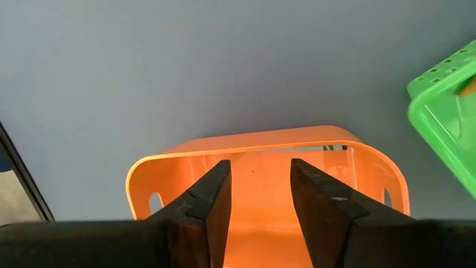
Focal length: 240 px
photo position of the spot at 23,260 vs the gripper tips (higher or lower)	Lower.
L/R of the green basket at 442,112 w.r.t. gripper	Right.
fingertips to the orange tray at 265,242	11 cm.
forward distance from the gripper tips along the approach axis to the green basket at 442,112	4 cm.
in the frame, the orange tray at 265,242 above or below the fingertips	Below.
